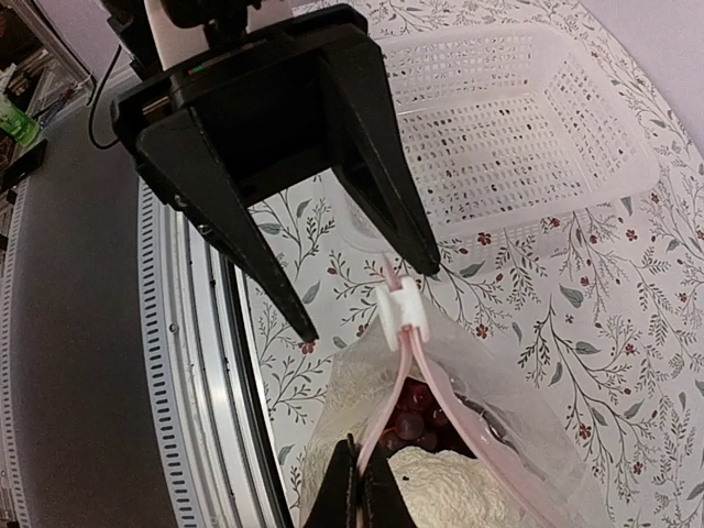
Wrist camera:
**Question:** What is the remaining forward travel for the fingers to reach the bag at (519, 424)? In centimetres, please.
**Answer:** Something like 16.7 centimetres.

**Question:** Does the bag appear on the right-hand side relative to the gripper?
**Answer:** Yes

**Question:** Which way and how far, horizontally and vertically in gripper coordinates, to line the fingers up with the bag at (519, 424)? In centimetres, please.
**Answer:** Go 16.8 centimetres right and 20.3 centimetres down.

